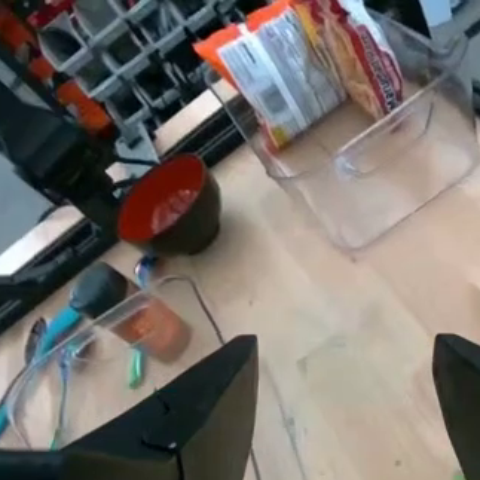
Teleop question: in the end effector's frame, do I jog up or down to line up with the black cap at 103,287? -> Down.
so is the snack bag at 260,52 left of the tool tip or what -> Yep.
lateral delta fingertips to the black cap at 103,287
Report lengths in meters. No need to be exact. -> 0.16 m to the left.
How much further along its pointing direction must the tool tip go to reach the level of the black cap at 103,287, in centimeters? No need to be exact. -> 25 cm.
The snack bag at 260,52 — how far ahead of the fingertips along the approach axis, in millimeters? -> 412 mm.
